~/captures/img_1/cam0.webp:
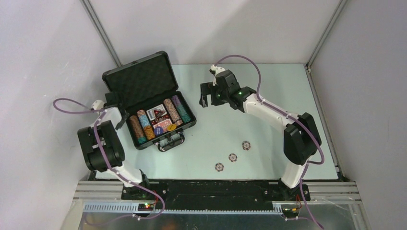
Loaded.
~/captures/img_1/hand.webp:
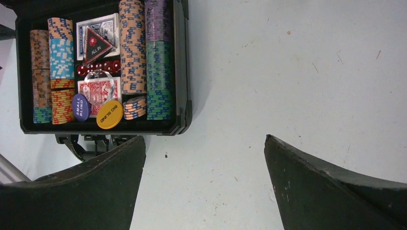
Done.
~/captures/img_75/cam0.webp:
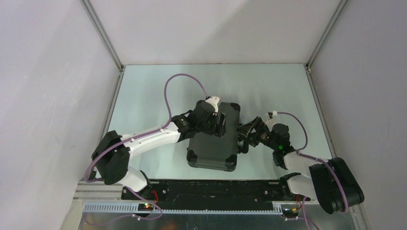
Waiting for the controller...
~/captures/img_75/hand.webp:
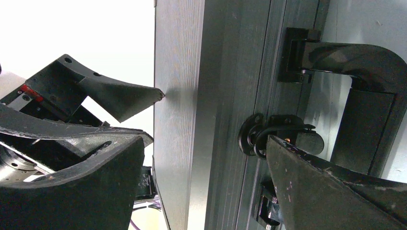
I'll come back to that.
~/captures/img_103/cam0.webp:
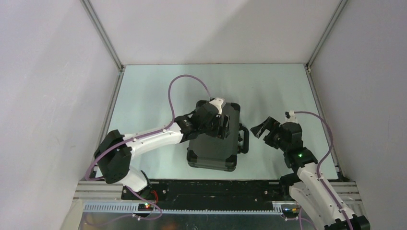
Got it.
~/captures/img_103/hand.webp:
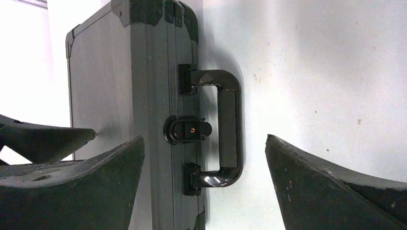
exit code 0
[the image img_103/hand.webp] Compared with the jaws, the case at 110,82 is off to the left.
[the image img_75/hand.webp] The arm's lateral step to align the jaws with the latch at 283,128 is 5.7 centimetres right.
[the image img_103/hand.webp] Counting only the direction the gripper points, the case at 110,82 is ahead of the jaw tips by 10.1 centimetres.
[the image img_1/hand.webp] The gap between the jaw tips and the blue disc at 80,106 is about 28.0 centimetres.
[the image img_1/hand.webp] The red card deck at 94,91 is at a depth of 33.6 centimetres.
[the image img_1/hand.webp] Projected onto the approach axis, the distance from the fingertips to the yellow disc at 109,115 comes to 11.9 centimetres.
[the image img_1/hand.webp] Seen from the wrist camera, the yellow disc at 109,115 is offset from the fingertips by 14.7 centimetres left.
